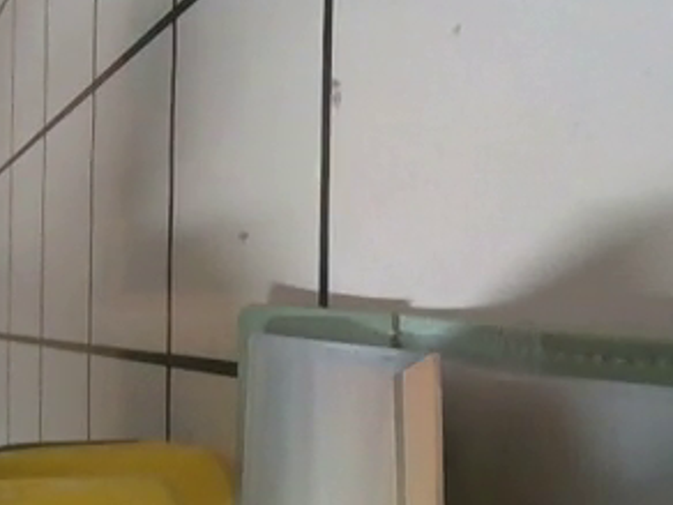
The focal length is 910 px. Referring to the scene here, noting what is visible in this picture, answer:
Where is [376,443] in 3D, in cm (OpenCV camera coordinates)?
(0.7, 3.2, 15.2)

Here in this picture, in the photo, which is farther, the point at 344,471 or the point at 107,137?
the point at 107,137

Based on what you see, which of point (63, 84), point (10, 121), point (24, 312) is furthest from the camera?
point (10, 121)

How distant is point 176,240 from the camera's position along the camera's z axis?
265mm

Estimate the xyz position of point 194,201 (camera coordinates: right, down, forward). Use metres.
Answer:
(-0.038, -0.013, 0.251)

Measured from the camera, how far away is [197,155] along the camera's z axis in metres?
0.25

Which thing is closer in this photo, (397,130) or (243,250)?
(397,130)

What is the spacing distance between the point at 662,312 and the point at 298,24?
11.8 centimetres

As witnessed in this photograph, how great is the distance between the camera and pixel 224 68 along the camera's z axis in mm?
235

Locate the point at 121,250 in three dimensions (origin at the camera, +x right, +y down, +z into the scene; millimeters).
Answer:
(-73, 0, 319)

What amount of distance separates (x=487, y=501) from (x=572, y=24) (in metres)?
0.07

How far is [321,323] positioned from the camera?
17.7cm

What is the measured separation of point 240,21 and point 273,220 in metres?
0.05

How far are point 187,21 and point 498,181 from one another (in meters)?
0.16

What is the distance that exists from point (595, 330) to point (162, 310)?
18.5 cm

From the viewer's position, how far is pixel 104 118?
1.142 ft

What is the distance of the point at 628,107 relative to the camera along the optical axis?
10.9cm

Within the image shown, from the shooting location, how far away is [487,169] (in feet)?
0.44

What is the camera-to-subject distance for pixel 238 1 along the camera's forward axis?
0.23 metres

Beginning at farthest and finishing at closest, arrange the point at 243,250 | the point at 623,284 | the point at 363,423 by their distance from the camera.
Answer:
the point at 243,250
the point at 363,423
the point at 623,284

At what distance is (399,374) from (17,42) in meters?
0.45

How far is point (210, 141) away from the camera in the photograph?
0.24 metres

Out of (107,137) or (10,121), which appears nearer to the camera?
(107,137)
